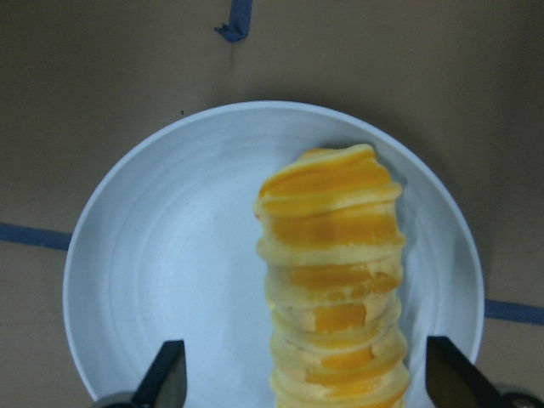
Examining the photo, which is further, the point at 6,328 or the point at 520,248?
the point at 6,328

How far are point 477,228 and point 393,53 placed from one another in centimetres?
9.7

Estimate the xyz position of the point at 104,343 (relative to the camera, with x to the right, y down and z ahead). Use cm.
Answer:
(-8.8, 7.2, 20.4)

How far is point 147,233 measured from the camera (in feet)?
0.678

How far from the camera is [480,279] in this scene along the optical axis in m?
0.177

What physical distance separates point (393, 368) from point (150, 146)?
0.468 ft

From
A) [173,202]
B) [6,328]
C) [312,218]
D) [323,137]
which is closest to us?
[312,218]

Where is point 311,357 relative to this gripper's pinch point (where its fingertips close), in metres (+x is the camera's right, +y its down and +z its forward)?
(0.004, 0.006, 0.004)

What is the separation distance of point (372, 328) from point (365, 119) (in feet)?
0.326

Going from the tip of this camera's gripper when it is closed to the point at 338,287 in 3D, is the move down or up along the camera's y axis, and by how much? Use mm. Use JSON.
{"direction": "up", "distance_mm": 24}

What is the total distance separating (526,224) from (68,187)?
24.0 centimetres

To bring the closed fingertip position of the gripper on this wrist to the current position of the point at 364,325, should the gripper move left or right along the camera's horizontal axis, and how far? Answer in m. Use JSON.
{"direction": "right", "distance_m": 0.025}

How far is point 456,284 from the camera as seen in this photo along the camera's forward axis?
0.187 metres

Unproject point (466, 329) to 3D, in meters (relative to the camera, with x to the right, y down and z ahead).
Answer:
(0.090, 0.059, 0.185)

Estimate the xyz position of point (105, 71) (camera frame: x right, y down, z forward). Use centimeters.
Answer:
(-8.6, -6.7, 20.1)

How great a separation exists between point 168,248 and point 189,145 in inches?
2.29

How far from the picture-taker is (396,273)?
0.166 metres

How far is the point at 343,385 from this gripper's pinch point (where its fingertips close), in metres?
0.024

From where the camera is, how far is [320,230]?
0.159m

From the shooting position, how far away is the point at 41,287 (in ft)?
0.735

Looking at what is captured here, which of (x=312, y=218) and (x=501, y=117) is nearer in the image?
(x=312, y=218)

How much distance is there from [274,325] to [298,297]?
24 millimetres

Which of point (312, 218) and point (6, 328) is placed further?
point (6, 328)

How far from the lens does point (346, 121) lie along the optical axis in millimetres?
173

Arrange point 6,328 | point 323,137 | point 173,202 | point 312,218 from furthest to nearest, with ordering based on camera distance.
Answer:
1. point 6,328
2. point 173,202
3. point 323,137
4. point 312,218

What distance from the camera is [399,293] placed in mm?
204

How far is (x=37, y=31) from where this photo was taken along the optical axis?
7.87 inches
